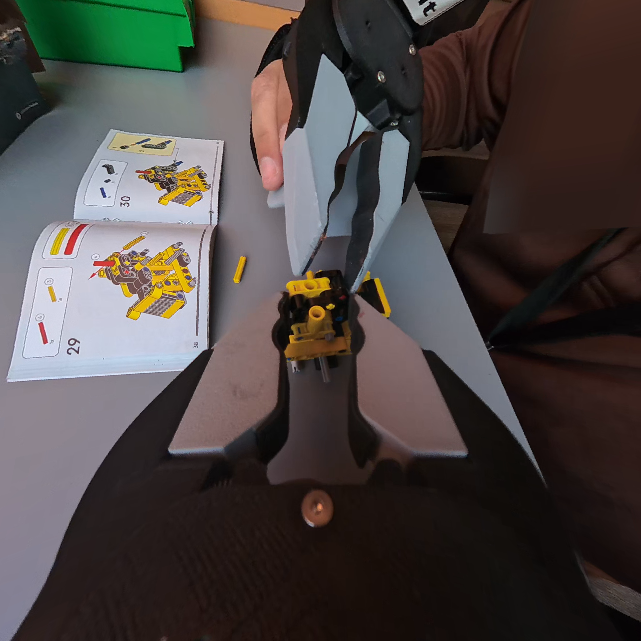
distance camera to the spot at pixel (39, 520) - 12.0 cm
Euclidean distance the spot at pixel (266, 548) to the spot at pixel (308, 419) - 11.7 cm
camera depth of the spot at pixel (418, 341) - 19.8 cm
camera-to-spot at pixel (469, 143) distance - 31.9 cm
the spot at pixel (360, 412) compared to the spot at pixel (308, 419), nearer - the spot at pixel (360, 412)
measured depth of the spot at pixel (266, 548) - 4.5 cm
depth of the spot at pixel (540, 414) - 18.5 cm
